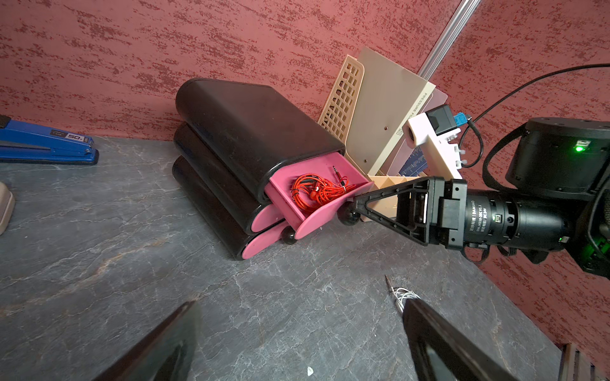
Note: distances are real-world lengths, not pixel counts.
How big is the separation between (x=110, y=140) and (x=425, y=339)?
1.792ft

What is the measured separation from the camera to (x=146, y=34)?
0.369 meters

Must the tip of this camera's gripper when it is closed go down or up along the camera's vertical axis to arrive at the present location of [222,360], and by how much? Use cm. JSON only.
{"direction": "down", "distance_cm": 13.3}

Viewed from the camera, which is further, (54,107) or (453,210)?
(54,107)

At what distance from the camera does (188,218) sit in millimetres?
356

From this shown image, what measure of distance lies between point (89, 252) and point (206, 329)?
17.3 cm

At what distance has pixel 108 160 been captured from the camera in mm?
376

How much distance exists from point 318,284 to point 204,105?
0.311 meters

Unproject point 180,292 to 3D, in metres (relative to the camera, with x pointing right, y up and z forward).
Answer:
(-0.157, -0.125, 0.275)

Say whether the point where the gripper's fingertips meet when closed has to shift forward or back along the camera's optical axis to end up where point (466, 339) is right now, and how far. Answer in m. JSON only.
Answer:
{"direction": "back", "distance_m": 0.027}

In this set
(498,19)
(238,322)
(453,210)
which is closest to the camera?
(453,210)

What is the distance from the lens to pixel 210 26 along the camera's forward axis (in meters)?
0.403

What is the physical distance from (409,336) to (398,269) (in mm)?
428

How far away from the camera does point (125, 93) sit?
1.343 ft

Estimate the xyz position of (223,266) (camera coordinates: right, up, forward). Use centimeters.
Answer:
(-11.8, -10.9, 32.3)

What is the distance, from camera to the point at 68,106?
382mm

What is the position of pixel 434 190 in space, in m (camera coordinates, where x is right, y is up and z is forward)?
(0.131, -0.002, 0.212)

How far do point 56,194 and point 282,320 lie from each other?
36.0 cm

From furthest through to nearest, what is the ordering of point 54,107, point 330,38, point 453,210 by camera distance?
point 330,38
point 54,107
point 453,210

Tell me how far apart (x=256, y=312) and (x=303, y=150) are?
21.6 centimetres

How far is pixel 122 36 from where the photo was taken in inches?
14.03

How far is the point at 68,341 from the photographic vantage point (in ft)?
0.682

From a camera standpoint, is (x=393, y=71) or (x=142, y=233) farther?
(x=393, y=71)

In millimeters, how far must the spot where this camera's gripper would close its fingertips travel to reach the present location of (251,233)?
213

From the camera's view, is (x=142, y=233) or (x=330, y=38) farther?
(x=330, y=38)

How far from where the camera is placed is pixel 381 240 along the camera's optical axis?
1.712 feet

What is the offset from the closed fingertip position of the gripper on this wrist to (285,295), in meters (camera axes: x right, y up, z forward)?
(-0.026, -0.103, 0.233)
